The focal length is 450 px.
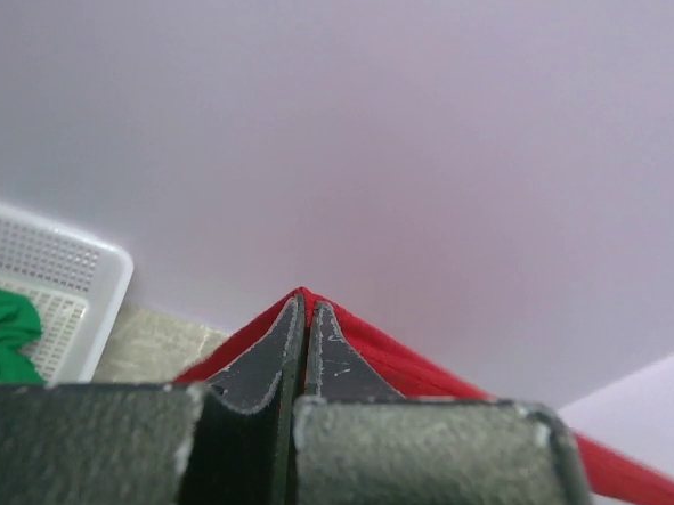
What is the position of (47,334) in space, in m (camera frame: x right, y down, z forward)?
(-0.400, 0.114, 0.604)

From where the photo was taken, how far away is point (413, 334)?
0.79m

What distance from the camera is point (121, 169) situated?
542mm

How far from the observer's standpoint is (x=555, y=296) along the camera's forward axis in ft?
2.38

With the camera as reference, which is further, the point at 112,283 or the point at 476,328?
the point at 476,328

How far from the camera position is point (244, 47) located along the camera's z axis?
44.6cm

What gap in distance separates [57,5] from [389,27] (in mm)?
316

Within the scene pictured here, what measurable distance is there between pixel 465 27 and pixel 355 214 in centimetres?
25.5

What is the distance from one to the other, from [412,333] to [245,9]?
0.57m

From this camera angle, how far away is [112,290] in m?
0.60

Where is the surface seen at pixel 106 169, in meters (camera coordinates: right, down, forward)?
(-0.283, -0.102, 0.542)

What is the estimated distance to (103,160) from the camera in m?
0.53

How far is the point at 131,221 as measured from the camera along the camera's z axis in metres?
0.60

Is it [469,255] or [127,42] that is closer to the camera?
[127,42]

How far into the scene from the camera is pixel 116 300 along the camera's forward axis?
58.4cm

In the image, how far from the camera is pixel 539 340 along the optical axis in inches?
31.97

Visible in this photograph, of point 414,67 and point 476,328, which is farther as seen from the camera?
point 476,328

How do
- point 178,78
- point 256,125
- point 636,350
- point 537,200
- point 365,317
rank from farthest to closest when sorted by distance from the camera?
point 636,350 > point 365,317 > point 537,200 > point 256,125 > point 178,78

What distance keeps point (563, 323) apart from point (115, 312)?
0.71m

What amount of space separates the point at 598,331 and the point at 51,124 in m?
0.89

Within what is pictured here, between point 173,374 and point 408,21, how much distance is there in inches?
22.38

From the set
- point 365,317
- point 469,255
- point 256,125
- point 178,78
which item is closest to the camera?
point 178,78

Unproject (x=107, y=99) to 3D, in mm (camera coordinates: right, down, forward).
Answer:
(-249, -166, 480)
